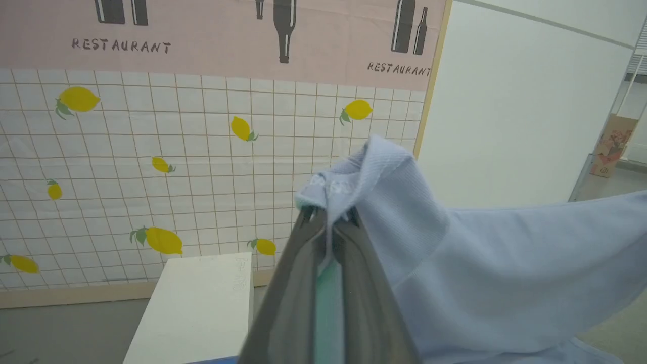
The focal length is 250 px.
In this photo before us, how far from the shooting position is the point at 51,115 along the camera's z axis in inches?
18.11

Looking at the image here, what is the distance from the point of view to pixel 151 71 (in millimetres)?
477

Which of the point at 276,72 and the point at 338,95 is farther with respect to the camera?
the point at 338,95

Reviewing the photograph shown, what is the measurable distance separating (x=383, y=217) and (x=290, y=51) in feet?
1.665

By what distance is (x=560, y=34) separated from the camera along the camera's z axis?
877 mm

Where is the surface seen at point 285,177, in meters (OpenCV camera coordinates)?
(-0.097, 0.010, 0.642)

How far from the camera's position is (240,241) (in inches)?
27.07

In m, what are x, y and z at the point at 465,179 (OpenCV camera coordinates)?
(0.599, 0.027, 1.029)

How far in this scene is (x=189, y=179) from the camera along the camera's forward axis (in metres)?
0.583

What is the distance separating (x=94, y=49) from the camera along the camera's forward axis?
439 mm

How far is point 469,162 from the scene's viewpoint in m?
0.994

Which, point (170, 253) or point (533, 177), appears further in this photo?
point (533, 177)

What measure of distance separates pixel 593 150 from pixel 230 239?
173.4cm

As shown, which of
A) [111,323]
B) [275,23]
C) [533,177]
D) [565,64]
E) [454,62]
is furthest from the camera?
[533,177]

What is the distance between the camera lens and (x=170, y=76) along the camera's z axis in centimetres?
48.9

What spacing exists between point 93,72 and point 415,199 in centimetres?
62.2

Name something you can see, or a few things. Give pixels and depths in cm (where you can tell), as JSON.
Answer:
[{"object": "pink banner", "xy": [202, 35], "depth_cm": 47.6}, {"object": "plain white panel", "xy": [505, 101], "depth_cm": 92.6}, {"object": "white block", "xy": [197, 308], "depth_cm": 53.7}, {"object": "tiled wall", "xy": [151, 152], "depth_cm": 53.7}, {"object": "garment", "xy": [505, 283]}]

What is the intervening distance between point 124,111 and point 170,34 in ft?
0.604
